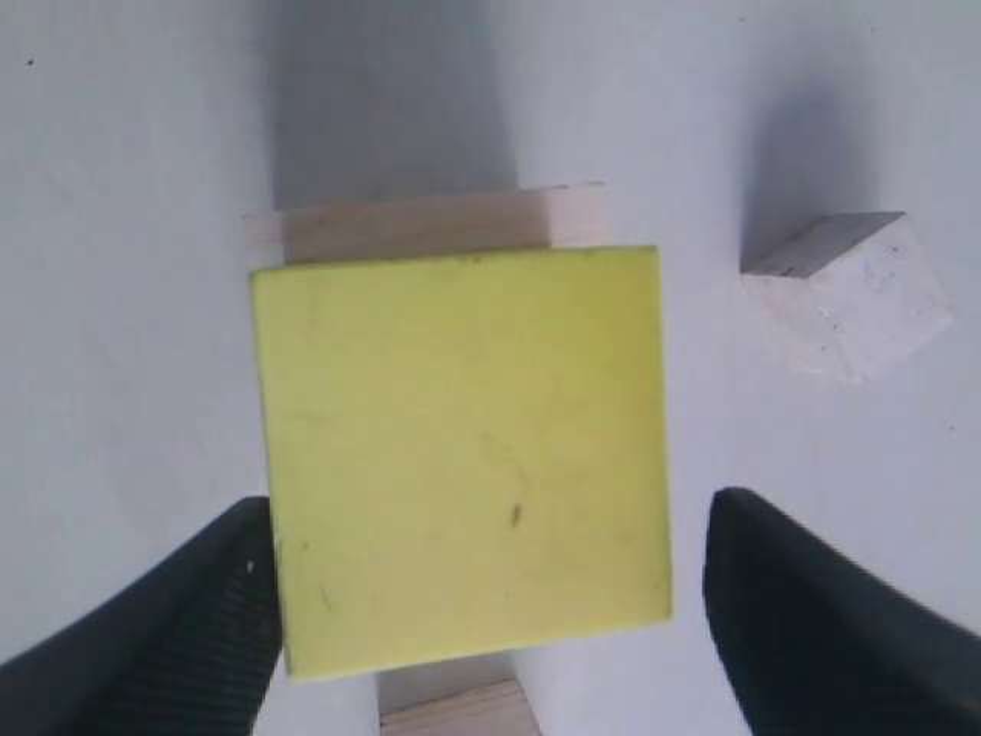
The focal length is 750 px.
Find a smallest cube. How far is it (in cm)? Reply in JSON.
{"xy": [849, 295], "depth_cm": 23.2}
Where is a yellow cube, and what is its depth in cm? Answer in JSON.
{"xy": [468, 468], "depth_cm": 11.1}
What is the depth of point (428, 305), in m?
0.108
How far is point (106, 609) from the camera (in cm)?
8.5
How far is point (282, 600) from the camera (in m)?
0.109
